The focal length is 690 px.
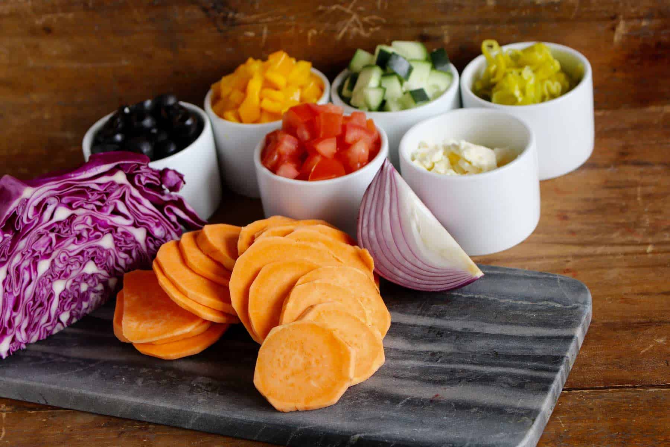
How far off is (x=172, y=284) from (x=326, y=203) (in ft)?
1.64

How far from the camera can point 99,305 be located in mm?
2020

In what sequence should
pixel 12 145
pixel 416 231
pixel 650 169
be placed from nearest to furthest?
pixel 416 231
pixel 650 169
pixel 12 145

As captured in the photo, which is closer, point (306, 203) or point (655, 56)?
point (306, 203)

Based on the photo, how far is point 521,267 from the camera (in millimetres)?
1962

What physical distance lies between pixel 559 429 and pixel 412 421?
32cm

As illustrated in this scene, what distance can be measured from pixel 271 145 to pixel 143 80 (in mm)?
787

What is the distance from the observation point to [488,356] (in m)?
1.64

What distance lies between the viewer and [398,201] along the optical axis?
1851 millimetres

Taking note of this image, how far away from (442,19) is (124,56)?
1.15 meters

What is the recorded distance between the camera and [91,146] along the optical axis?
2213 mm

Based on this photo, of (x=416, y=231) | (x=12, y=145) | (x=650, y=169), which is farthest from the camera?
(x=12, y=145)

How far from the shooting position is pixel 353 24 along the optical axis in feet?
7.97

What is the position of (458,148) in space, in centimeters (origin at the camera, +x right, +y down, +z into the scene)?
(36, -22, 201)

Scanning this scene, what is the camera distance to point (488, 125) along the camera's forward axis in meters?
2.14

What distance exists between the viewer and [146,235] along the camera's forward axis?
2.02 m

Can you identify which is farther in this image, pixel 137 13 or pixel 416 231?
pixel 137 13

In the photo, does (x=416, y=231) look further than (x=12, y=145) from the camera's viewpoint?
No

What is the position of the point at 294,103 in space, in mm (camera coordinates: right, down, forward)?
(-134, -393, 2273)

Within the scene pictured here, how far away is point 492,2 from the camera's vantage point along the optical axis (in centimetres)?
235

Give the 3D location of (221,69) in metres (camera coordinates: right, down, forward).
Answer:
(-0.42, -0.56, 2.54)

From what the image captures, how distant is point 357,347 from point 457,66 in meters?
1.30

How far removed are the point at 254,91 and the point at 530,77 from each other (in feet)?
2.88
